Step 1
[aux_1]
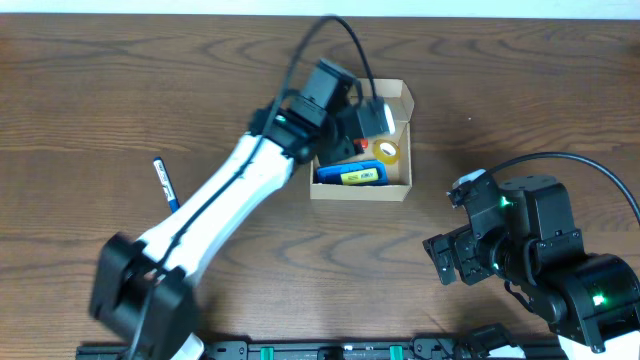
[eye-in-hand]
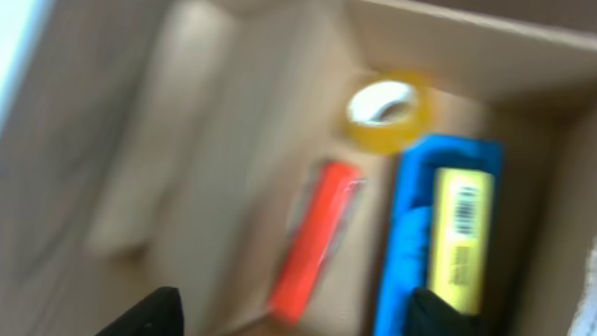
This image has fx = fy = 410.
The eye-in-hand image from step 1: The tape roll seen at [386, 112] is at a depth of 255 mm.
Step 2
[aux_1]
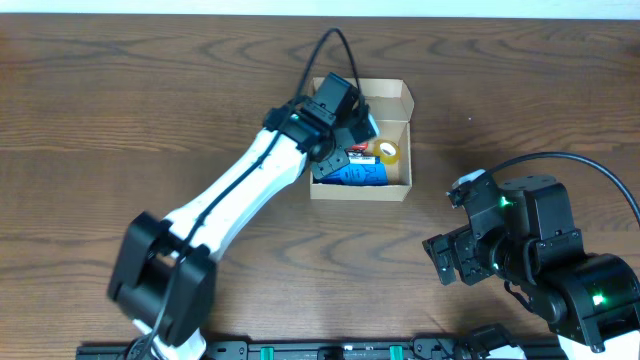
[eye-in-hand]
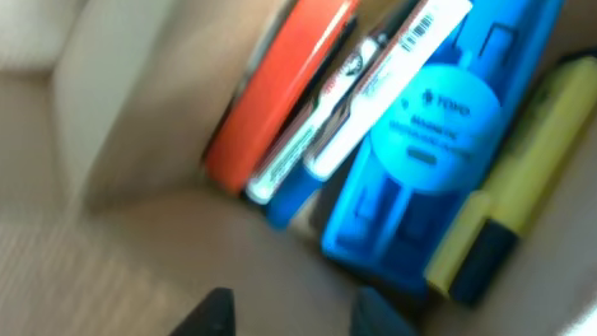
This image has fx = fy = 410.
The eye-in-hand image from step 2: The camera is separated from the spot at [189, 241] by 156 mm.
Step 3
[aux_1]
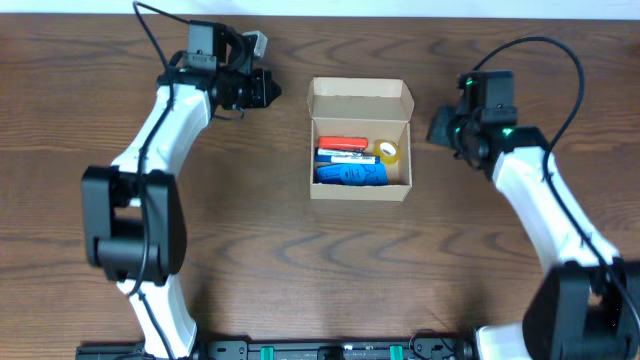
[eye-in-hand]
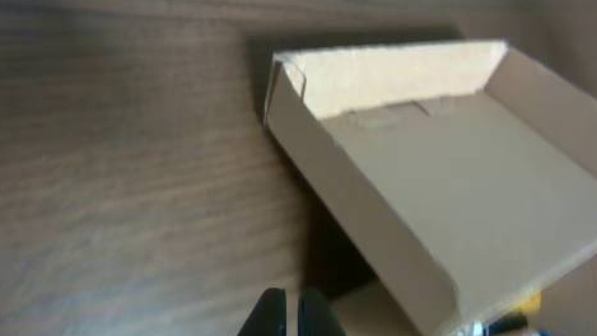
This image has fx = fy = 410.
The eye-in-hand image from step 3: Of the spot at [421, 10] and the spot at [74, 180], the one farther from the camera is the spot at [421, 10].
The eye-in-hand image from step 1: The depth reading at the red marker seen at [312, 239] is 251 mm.
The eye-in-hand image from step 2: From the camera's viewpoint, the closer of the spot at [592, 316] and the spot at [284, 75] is the spot at [592, 316].
